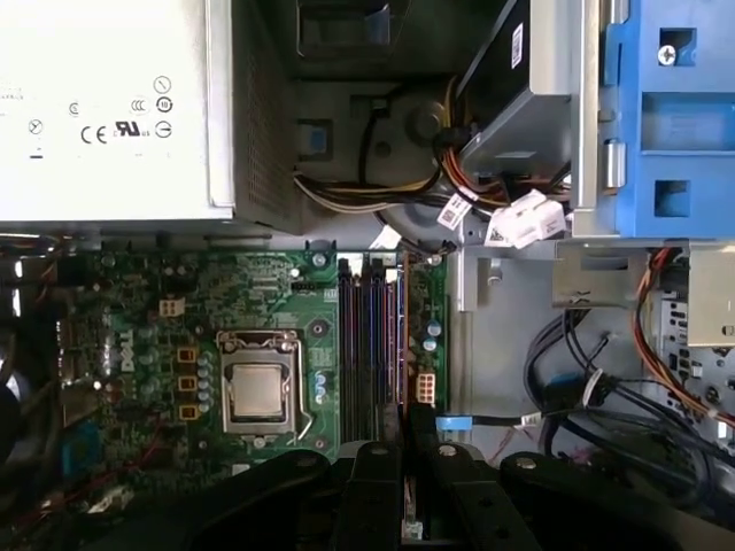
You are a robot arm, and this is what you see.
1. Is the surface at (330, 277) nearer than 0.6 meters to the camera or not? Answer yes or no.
yes
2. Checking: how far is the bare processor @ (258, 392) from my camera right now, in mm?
The depth is 284 millimeters.
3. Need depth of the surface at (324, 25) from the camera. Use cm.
Close to 14.1 centimeters.
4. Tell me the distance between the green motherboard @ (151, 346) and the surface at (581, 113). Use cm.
It comes to 26.8 centimeters.
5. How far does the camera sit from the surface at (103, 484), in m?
Its depth is about 0.291 meters.
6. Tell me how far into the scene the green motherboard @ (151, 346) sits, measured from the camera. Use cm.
Around 28.6 centimeters.
